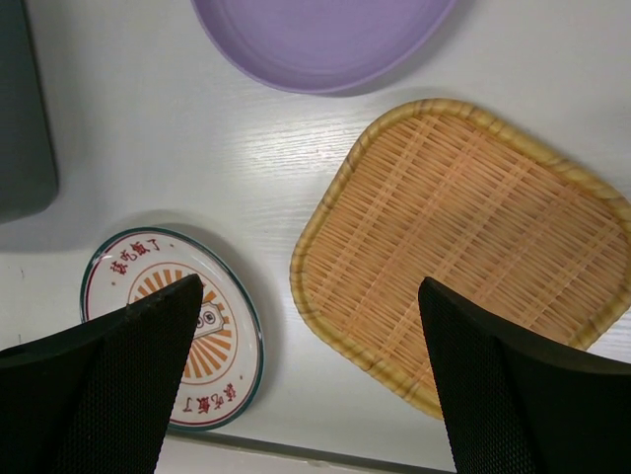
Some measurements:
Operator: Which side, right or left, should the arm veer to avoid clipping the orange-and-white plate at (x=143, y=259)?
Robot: right
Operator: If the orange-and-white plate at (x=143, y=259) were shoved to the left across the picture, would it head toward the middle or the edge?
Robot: the edge
